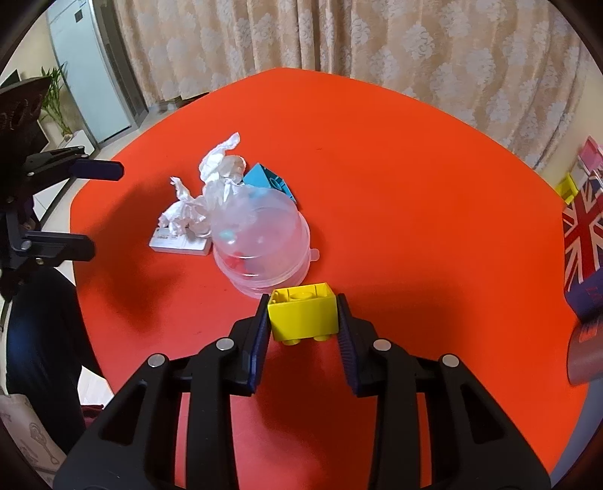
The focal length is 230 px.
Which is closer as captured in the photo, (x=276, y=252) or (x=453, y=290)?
(x=276, y=252)

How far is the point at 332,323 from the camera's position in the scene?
4.02 inches

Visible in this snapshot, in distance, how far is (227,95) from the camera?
0.338m

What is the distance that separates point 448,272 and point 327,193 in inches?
4.62

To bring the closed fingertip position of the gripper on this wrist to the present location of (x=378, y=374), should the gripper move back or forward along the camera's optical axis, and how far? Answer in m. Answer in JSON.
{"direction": "back", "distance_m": 0.062}

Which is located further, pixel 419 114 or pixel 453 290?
pixel 419 114

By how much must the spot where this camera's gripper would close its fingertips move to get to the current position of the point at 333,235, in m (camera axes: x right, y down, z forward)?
(0.022, -0.043, 0.040)

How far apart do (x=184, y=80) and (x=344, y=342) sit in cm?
173.0

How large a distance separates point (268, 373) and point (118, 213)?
0.234m

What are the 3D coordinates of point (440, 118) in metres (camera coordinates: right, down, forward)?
(0.210, -0.189, 0.267)

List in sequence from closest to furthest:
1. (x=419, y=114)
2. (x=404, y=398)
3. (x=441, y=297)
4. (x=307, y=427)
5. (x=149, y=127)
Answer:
(x=404, y=398) → (x=307, y=427) → (x=441, y=297) → (x=419, y=114) → (x=149, y=127)

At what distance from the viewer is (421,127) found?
0.820ft

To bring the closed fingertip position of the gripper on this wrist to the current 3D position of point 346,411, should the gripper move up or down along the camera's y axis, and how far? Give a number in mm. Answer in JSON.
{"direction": "down", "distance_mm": 59}

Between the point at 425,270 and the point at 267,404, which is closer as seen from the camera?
the point at 267,404

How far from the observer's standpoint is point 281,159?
0.220 m

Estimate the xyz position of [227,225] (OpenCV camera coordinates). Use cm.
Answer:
(-4.2, -1.1, 12.8)

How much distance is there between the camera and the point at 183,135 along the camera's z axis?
273 millimetres

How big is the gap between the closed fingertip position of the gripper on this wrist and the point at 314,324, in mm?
28

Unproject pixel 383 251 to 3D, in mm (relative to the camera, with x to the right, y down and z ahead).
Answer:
(59, 6, 159)

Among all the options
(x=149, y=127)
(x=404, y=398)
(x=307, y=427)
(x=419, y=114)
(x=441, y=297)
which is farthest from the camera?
(x=149, y=127)

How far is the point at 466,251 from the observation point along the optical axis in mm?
154

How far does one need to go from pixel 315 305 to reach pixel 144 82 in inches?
80.71

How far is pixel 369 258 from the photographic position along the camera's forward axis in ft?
0.516

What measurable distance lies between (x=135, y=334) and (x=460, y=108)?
1.209 metres

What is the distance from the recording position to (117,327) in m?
0.135

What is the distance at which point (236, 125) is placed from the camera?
268mm

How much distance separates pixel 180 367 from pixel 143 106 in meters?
2.347
